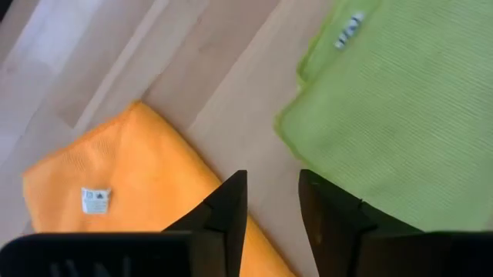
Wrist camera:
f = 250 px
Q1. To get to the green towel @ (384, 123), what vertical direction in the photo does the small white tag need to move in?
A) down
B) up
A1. B

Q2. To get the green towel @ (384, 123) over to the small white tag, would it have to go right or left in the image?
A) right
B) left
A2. B

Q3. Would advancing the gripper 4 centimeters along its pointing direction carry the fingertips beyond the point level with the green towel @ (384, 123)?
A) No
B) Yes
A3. A

